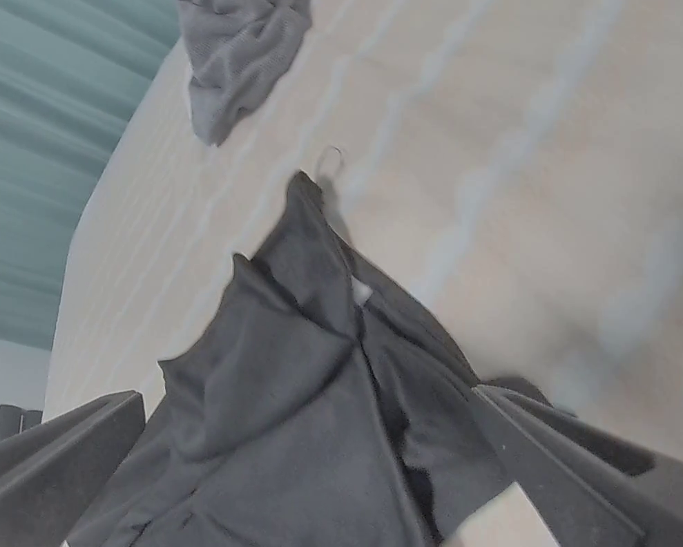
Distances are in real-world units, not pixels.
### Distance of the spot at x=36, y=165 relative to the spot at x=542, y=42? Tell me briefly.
Straight line: 194.4 cm.

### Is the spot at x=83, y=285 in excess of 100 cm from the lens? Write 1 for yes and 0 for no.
0

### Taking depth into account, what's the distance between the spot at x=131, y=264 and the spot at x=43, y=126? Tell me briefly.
Somewhere around 136.1 cm.

